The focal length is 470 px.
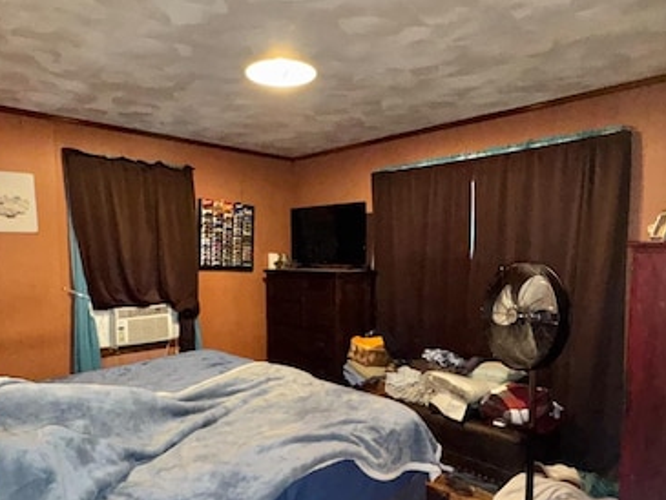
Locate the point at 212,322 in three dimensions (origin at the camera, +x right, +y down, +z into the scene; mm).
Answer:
(-1122, 680, 4231)

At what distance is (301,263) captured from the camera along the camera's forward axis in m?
4.64

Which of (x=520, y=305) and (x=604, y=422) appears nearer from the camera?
(x=520, y=305)

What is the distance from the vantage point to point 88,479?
1273 millimetres

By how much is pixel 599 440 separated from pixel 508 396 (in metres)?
0.61

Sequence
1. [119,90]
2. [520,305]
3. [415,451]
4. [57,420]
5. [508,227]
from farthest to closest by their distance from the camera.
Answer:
[508,227]
[119,90]
[520,305]
[415,451]
[57,420]

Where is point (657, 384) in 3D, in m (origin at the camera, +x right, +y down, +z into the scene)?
(1.33, 0.57, 2.02)

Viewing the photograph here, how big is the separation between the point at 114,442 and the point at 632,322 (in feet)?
6.99

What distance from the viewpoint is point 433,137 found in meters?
3.85

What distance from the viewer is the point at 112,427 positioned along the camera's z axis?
1.66 metres

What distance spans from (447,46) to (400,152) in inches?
68.1

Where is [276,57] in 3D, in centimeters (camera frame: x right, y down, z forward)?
(-29, -91, 238)

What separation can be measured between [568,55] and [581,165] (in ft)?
2.65

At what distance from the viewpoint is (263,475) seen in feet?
4.75

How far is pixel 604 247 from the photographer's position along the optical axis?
9.67 ft

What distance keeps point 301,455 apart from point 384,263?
2.63 m

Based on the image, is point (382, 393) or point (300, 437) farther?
point (382, 393)

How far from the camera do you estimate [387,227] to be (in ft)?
13.3

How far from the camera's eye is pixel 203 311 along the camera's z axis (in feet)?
13.6

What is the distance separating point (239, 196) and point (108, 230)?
131cm

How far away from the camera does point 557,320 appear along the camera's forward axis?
217cm

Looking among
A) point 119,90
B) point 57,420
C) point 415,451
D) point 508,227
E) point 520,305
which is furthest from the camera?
point 508,227

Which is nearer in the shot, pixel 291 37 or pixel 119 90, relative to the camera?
pixel 291 37
